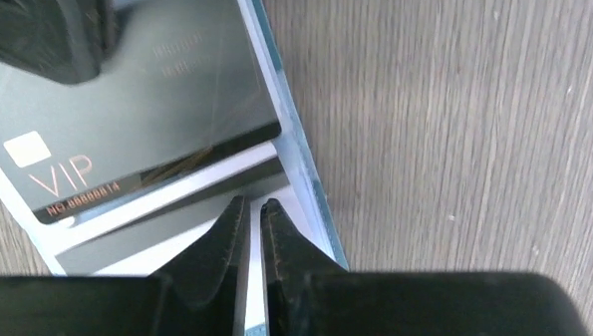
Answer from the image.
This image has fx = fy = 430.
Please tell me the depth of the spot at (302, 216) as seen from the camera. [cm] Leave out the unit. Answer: 15.7
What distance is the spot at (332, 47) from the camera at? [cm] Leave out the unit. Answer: 14.6
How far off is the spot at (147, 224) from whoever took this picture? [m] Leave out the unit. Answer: 0.143
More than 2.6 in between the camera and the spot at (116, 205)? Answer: yes
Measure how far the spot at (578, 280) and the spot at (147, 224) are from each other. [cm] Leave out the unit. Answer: 19.8
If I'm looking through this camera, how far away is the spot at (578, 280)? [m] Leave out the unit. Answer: 0.213
